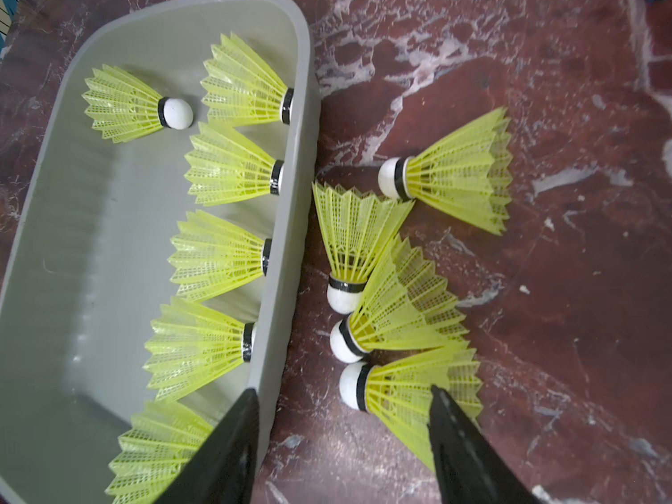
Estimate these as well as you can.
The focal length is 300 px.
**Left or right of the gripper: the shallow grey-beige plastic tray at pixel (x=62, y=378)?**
Left

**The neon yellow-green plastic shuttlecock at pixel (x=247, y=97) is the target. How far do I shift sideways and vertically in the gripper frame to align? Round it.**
0.07 metres left / 0.07 metres up

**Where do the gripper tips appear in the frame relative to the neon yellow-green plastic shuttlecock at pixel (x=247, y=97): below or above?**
Below

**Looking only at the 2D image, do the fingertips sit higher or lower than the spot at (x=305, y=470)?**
Higher

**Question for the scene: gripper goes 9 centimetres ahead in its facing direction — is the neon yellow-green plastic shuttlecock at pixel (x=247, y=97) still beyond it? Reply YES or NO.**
YES

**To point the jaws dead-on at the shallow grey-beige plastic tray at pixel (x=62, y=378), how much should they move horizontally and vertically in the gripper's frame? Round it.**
0.26 metres left / 0.15 metres down

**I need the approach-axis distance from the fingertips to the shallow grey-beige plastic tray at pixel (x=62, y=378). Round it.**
0.13 metres

